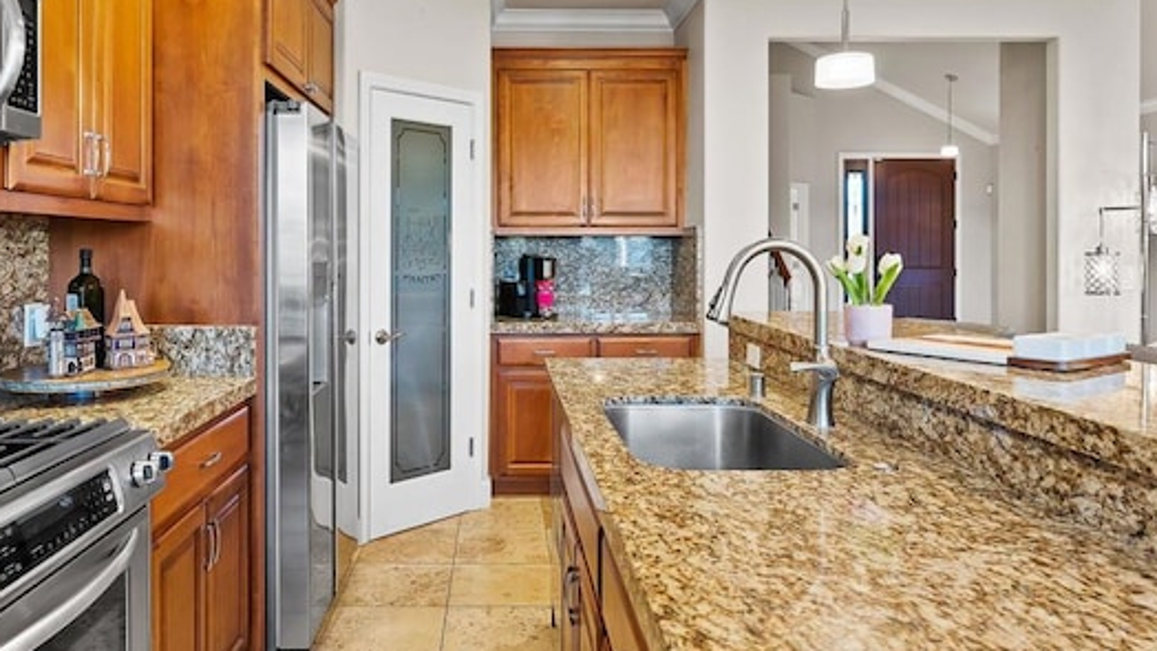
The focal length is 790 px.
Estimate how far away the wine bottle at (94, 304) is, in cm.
226.2
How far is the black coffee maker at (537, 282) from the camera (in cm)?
443.0
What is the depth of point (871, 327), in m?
1.900
